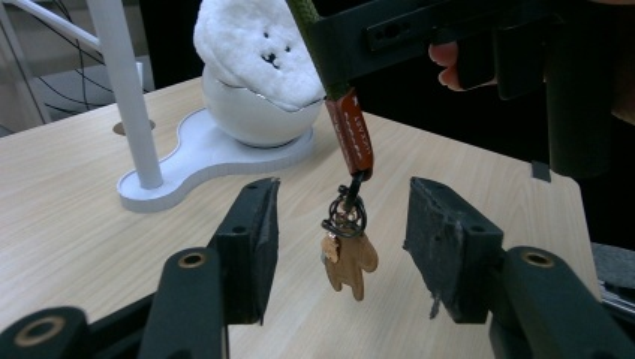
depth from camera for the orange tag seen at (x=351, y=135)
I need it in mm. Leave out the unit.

135

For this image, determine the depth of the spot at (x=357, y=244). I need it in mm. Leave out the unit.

155

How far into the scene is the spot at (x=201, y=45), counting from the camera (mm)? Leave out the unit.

296

